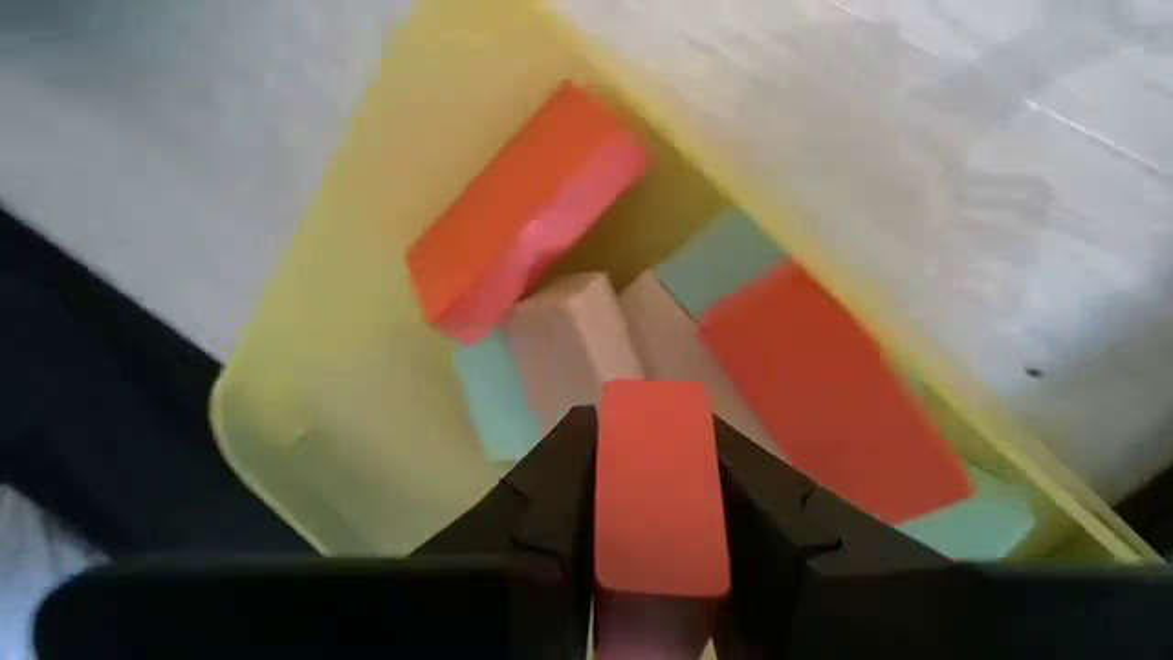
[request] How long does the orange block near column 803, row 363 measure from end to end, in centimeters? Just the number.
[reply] 6.1
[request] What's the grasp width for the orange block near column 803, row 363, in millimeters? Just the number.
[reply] 28
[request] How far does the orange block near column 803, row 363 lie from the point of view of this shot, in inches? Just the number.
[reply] 5.1
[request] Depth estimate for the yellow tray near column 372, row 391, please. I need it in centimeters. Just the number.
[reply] 21.6
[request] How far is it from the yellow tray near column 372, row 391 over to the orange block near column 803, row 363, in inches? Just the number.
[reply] 6.0
